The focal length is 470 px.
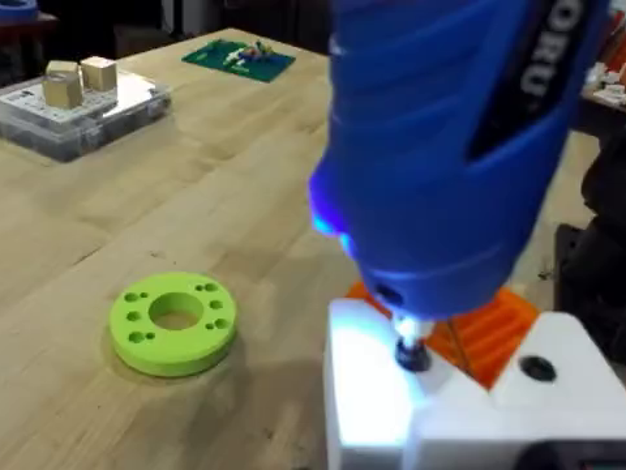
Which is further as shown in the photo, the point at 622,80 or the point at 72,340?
the point at 622,80

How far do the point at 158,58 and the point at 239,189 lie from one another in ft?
1.407

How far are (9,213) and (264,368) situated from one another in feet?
0.929

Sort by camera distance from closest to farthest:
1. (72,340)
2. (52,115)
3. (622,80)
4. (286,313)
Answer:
(72,340), (286,313), (52,115), (622,80)

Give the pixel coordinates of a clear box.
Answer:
[69, 137]

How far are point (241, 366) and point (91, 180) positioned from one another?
28.2 cm

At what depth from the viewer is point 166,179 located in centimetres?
52.0

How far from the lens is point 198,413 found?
30.4 cm

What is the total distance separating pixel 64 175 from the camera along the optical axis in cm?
49.3

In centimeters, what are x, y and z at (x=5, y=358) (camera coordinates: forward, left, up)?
(31.3, 20.5, -8.2)

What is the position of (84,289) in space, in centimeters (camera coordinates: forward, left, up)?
(37.4, 18.1, -4.3)

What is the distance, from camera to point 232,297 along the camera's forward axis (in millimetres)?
392

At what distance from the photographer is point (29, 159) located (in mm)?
507

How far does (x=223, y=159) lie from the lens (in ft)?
1.889

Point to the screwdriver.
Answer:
(442, 144)

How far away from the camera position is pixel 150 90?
63.1 cm

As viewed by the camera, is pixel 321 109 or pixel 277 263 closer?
pixel 277 263

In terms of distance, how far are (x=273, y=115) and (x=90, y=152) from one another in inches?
10.58

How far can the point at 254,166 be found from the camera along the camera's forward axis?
1.882ft
